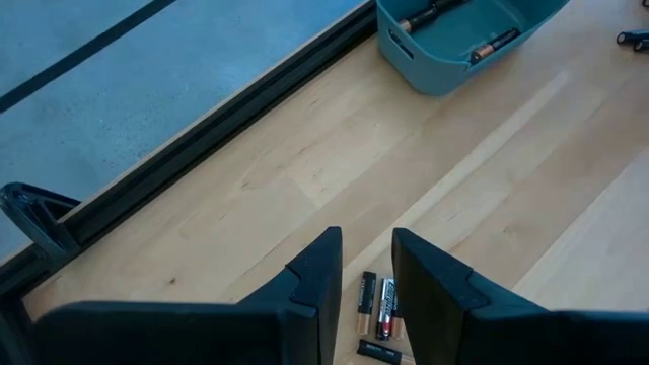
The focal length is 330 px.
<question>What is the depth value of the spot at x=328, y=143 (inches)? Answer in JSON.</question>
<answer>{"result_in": 11.1}</answer>
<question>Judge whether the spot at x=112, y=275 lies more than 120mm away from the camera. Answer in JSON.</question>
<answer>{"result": true}</answer>
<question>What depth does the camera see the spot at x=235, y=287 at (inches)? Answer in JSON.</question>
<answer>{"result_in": 9.7}</answer>
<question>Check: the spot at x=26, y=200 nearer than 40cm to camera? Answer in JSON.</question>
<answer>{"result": true}</answer>
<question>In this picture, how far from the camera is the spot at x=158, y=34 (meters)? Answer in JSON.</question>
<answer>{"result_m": 1.367}</answer>
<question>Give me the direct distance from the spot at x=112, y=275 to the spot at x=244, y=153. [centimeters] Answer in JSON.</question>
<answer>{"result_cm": 14.0}</answer>
